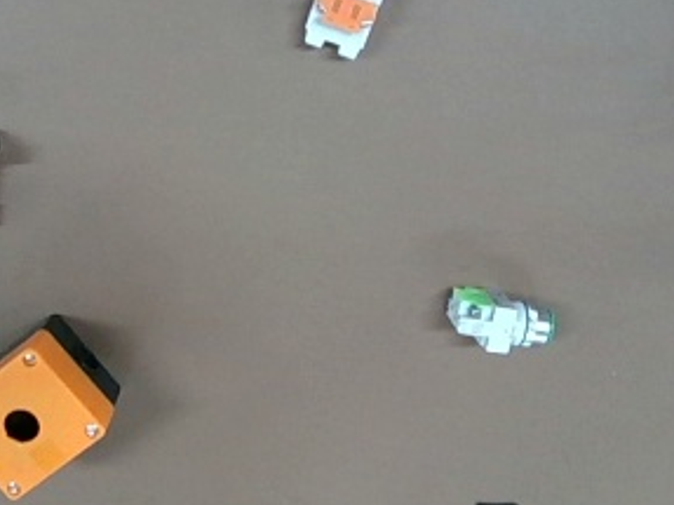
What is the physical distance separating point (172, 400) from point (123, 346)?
1.98 inches

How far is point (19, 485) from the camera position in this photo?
55.8cm

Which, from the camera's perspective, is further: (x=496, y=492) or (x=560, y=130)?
(x=496, y=492)

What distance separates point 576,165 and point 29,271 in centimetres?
35.9

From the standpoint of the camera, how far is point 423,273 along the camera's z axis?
0.60 meters

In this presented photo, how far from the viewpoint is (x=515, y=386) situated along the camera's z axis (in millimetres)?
630

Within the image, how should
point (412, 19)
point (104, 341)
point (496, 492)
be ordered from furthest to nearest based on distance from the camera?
point (496, 492)
point (104, 341)
point (412, 19)

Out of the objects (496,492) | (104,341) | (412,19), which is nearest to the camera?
(412,19)

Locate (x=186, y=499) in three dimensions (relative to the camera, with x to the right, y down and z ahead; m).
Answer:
(-0.105, 0.170, 0.638)

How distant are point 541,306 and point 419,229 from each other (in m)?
0.10

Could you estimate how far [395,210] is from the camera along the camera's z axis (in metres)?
0.59

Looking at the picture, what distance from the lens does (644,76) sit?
0.57 metres

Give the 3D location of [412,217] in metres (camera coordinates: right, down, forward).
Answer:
(0.047, -0.024, 0.592)

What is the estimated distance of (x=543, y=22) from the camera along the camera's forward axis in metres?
0.56

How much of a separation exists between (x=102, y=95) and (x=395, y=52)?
18.5cm

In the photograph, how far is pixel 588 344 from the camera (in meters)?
0.62

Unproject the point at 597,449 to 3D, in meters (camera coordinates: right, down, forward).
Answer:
(0.176, 0.133, 0.647)

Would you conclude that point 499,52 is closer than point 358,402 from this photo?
Yes

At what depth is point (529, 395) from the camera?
2.074ft

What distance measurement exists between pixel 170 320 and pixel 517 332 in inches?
8.78

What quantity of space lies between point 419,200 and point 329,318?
9.7 centimetres

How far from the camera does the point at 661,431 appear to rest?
0.65 metres
